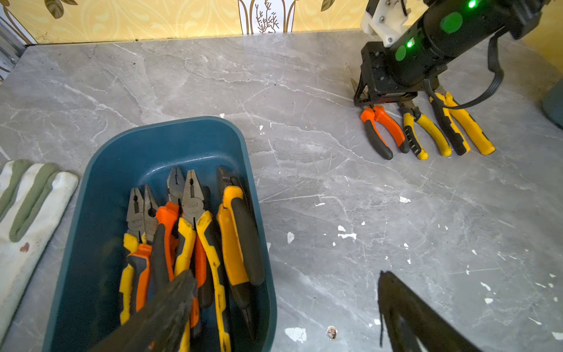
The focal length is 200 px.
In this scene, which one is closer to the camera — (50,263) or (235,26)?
(50,263)

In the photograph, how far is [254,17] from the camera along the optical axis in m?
0.446

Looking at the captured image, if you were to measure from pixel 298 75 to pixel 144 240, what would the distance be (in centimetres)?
34.7

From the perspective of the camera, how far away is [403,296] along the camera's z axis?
0.250 ft

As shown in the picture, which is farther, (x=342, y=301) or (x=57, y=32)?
(x=57, y=32)

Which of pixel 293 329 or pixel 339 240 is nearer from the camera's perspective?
pixel 293 329

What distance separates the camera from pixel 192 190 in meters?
0.225

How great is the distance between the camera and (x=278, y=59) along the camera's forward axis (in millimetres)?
406

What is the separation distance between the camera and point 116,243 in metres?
0.211

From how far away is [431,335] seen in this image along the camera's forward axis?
63 millimetres

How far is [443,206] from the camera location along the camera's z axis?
269 mm

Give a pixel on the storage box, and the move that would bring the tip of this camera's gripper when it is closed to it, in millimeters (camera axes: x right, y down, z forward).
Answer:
(170,137), offset (-141, -88, 150)

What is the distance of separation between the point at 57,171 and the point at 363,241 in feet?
1.344

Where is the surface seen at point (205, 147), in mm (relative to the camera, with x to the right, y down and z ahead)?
(-108, -29, 272)

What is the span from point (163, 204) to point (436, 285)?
33.7 cm

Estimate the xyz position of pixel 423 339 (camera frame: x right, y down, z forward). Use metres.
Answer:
(0.047, 0.054, 0.066)

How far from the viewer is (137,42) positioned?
41.0cm

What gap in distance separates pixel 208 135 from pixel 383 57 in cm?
24.1
